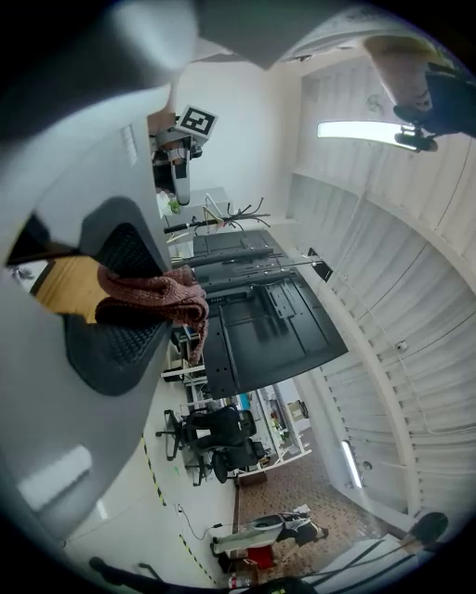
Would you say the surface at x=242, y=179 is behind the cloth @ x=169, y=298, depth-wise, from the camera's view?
Yep.

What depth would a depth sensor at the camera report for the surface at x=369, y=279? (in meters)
1.422 metres.

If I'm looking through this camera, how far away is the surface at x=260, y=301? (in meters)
0.745 metres.

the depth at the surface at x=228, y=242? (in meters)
1.089 metres.

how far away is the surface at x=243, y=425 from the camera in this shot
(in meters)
1.232 metres.

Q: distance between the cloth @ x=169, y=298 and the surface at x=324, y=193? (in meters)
2.663 metres.

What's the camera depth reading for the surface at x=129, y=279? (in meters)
0.088 metres.

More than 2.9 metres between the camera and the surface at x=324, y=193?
Nope.

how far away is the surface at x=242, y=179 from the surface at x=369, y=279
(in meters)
2.424 metres.

